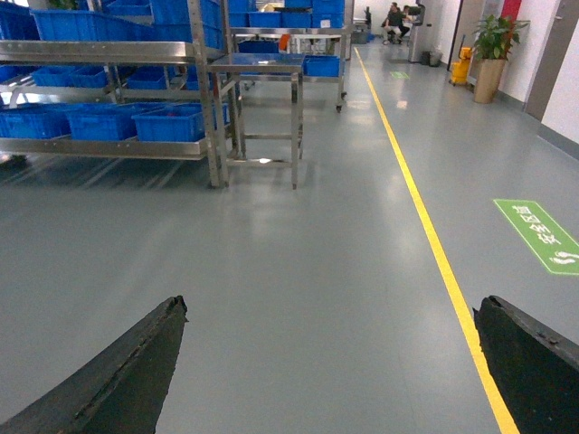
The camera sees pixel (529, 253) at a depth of 1824 mm.
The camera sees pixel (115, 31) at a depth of 2112 mm.
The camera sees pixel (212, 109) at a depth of 2229 mm.
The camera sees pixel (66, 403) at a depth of 62 mm.
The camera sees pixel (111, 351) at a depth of 76 mm.
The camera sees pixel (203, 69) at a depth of 2045 mm.
